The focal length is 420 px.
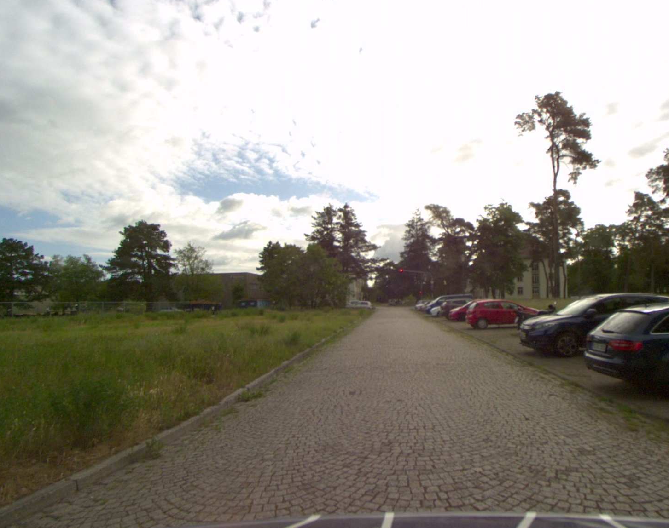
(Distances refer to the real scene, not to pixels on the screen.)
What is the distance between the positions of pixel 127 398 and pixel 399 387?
14.9 feet

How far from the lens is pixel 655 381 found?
17.7 feet

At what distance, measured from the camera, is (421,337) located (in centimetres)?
1748

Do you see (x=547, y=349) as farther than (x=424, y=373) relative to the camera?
Yes

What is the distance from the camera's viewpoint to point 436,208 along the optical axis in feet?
260

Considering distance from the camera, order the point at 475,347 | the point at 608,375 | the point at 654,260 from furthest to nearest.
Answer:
the point at 654,260, the point at 475,347, the point at 608,375

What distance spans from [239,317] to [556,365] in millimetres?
36936

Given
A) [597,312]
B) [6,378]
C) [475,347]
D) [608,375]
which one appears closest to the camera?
[608,375]

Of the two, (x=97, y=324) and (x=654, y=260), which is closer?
(x=97, y=324)

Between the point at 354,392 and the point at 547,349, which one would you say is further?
the point at 547,349

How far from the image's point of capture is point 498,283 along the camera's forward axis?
72483 millimetres

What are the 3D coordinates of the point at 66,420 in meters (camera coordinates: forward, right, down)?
(4.85, -2.85, 1.72)

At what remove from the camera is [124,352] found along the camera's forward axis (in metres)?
11.3

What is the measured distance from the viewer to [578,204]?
200 feet

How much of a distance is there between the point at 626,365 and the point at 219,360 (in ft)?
25.6

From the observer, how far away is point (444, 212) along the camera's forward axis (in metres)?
78.6

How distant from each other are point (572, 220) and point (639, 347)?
6365cm

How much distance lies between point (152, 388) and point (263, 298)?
55293 mm

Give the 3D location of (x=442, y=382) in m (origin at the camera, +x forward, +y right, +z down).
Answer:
(8.22, 2.25, 2.44)

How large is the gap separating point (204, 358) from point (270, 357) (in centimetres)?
219

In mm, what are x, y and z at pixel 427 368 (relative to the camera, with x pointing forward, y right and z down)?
(9758, 2305, 2530)

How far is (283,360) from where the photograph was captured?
11421 mm

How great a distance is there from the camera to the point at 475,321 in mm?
20085
